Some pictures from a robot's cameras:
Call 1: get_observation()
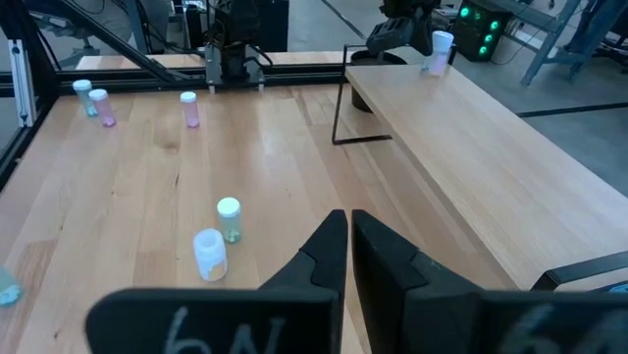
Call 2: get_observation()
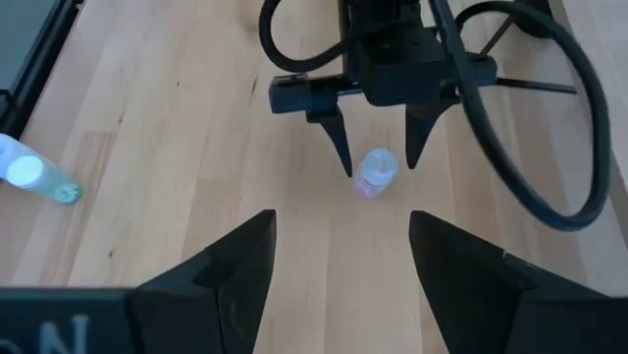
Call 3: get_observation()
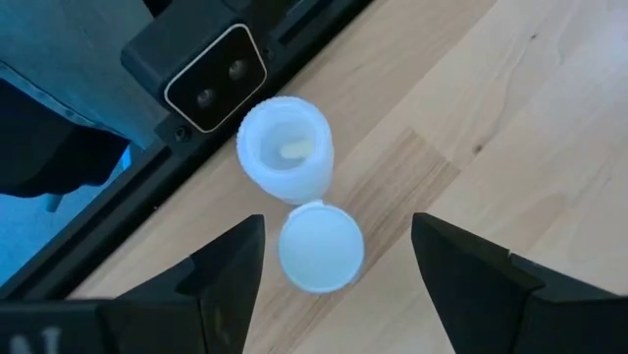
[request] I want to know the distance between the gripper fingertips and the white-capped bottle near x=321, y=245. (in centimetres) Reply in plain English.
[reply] I estimate 1.6 cm.
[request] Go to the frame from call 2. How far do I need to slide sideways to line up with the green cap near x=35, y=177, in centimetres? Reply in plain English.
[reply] Roughly 24.0 cm left.
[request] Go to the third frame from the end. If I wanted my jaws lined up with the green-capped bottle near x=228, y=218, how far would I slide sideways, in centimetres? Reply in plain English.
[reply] About 11.5 cm left, I think.
